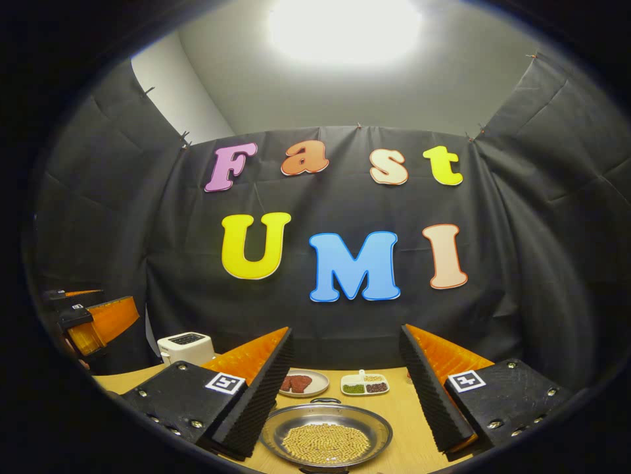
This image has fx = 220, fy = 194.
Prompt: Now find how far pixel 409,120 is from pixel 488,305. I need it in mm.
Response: 2462 millimetres

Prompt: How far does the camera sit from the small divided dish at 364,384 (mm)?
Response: 542 millimetres

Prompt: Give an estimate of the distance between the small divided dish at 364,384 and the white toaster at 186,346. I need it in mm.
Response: 619 millimetres

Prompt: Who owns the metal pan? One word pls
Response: Unknown

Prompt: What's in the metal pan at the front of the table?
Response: Small tan beans or grains

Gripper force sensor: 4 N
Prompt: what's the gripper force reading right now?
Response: 4 N

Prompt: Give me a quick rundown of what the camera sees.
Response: Two black and orange gripper fingers reach in over a light wooden table with a metal pan, a plate, a sectioned dish and a white boxy appliance on it. Behind the table hangs a black cloth with colorful letters spelling "Fast UMI". A bright light shines from the ceiling.

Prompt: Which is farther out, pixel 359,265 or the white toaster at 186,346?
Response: pixel 359,265

